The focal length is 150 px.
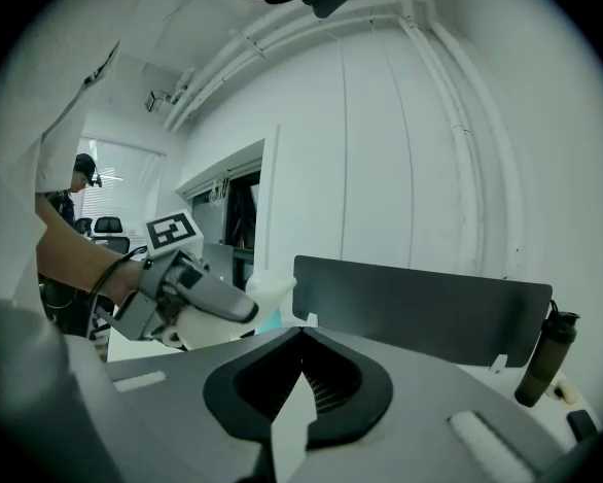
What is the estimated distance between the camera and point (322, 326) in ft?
1.540

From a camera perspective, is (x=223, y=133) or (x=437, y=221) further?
(x=223, y=133)

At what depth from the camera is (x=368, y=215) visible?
64.1 cm

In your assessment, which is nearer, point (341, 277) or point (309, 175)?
point (341, 277)

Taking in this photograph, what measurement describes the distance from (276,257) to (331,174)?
0.551 m

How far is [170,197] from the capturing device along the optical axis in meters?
2.085

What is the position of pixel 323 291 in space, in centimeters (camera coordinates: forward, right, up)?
(46.9, 6.9, -15.8)

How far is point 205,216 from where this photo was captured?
81.23 inches

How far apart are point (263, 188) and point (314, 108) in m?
0.604

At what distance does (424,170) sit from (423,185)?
0.070 metres

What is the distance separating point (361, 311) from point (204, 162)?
2079mm

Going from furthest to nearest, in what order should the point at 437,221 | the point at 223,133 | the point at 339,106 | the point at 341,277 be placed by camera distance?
the point at 223,133 → the point at 339,106 → the point at 437,221 → the point at 341,277

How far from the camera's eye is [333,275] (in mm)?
449

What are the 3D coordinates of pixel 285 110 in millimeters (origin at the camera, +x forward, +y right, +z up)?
(913, -114, 927)

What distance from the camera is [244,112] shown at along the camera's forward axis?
1190 mm

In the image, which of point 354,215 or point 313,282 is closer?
point 313,282

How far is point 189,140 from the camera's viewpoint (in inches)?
80.39

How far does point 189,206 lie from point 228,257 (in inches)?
90.93

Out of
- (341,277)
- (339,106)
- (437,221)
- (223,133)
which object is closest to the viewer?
(341,277)

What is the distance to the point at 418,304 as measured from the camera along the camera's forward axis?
0.308 metres

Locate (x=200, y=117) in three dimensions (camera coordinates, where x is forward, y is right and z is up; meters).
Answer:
(1.927, -1.690, 2.073)

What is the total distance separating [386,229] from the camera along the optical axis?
60.2 cm

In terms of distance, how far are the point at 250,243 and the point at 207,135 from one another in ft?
5.100
